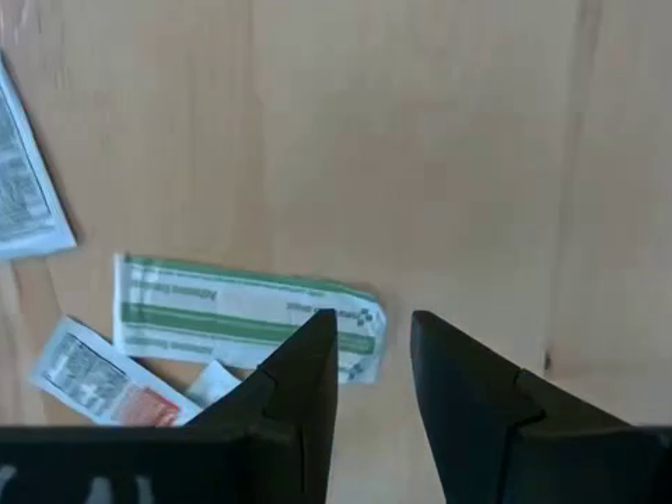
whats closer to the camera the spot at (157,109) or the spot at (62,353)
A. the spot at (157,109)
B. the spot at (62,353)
A.
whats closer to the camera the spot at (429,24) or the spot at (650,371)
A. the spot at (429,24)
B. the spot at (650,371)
A.
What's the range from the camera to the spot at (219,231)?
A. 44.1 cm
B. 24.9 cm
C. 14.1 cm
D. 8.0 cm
C.
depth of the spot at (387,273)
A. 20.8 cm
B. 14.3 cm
B.
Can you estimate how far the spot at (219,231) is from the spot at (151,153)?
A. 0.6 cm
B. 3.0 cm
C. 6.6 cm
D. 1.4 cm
B.
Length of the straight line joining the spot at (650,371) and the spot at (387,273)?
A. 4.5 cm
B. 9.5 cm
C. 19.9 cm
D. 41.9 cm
B.
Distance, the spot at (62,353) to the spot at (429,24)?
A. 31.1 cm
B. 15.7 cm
B.
